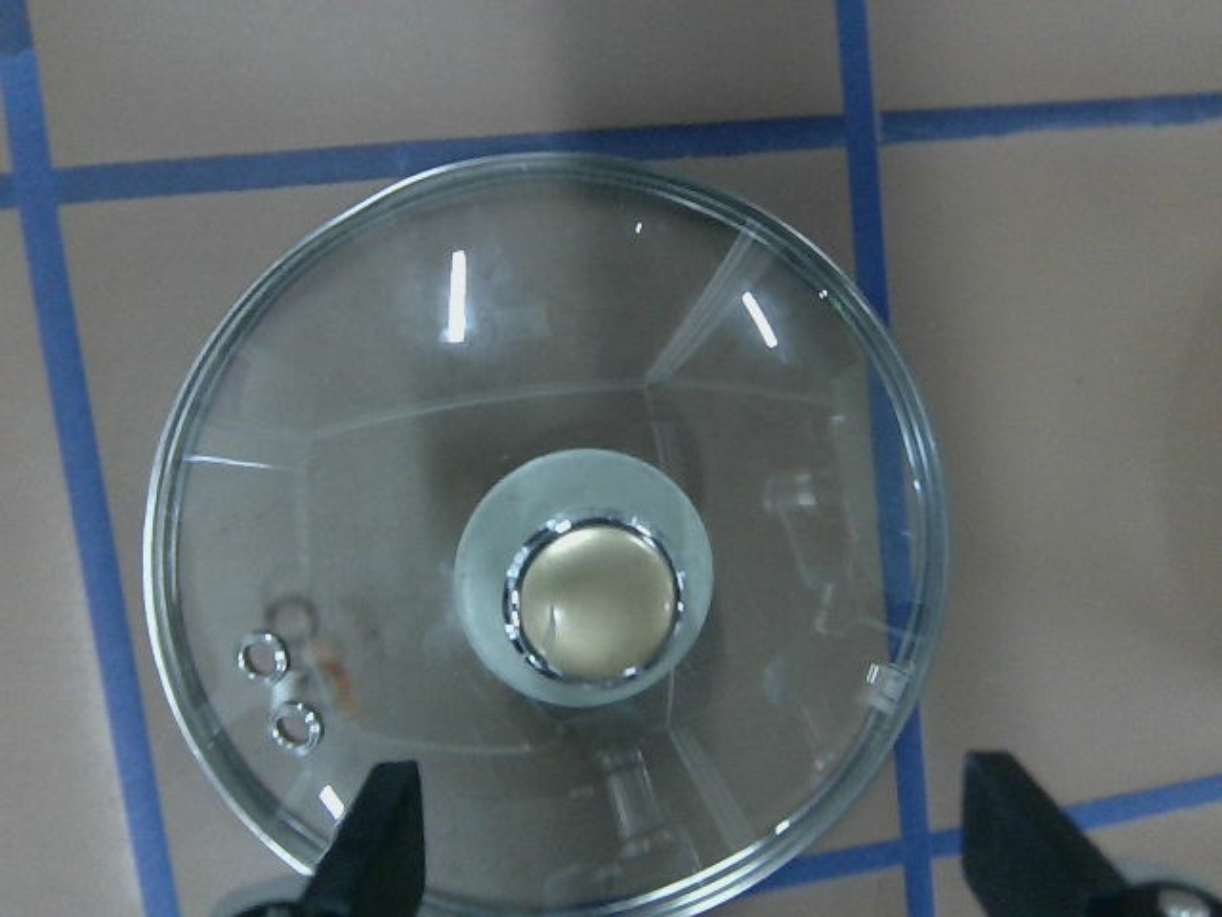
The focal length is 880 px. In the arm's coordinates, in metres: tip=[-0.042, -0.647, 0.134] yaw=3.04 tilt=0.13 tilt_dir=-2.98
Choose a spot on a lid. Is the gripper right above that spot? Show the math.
Lid: at (380, 381)
Spot straight below the gripper: (633, 667)
Gap right in the picture ~ -0.069 m
Gap up in the picture ~ 0.074 m
Picture right, in the arm's axes = (cos(yaw), sin(yaw)) = (cos(3.04), sin(3.04)) = (-0.995, 0.101)
Picture up, in the arm's axes = (-sin(yaw), cos(yaw)) = (-0.101, -0.995)
Move = gap right * picture right + gap up * picture up = -0.069 * (-0.995, 0.101) + 0.074 * (-0.101, -0.995) = (0.061, -0.081) m
Target = tip + move = (-0.042, -0.647) + (0.061, -0.081) = (0.019, -0.728) m
Length of the move = sqrt(0.061**2 + (-0.081)**2) = 0.101 m
Lined up (within 0.02 m)? 0.101 >= 0.02, so no
